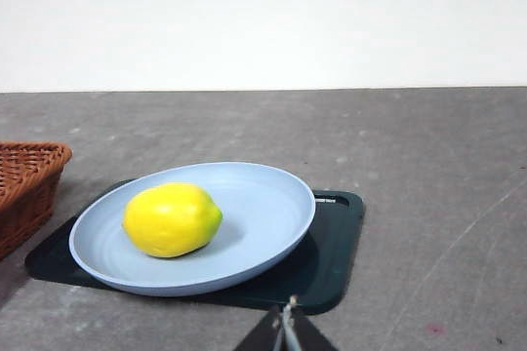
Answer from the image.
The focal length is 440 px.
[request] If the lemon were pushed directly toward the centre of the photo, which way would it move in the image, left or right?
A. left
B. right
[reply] B.
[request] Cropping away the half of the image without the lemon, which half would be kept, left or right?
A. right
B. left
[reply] B.
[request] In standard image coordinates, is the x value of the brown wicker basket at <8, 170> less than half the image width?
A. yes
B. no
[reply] A.
